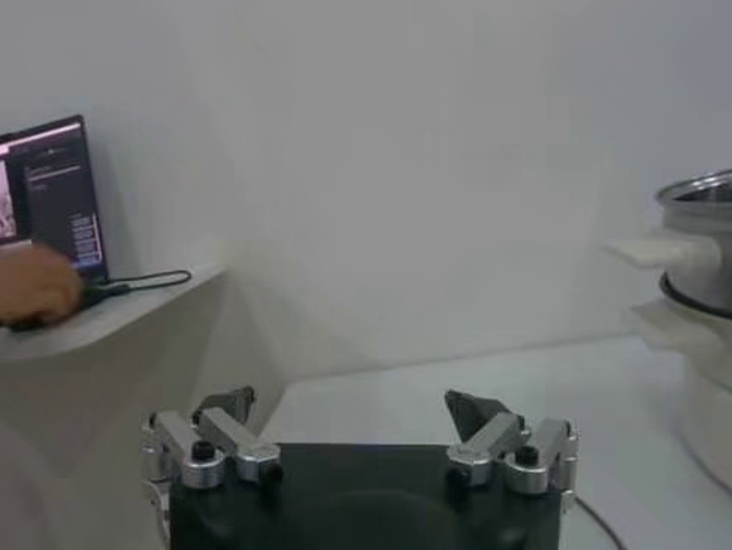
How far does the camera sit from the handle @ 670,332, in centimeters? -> 35.5 cm.
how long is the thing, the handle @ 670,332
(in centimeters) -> 7.2 cm.
